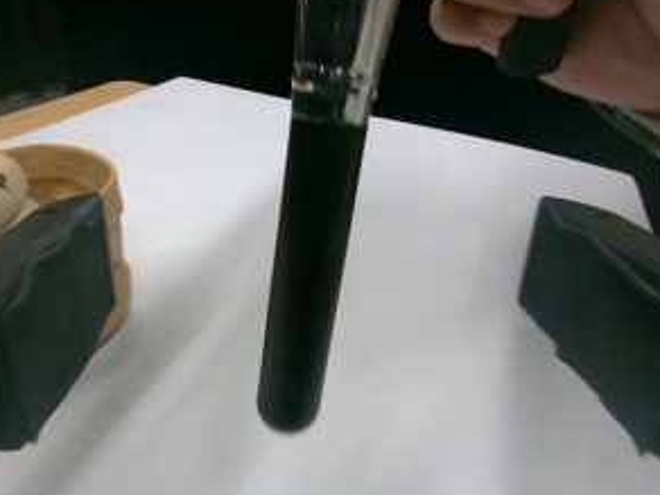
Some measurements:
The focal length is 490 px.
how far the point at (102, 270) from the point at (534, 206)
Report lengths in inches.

15.0 in

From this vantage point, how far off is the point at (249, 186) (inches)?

15.0 in

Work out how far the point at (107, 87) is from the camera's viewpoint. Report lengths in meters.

0.593 m

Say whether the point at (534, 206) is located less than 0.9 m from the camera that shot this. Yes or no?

yes

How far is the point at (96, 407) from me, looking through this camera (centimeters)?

19.4 cm

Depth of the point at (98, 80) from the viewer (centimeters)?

127.6 cm

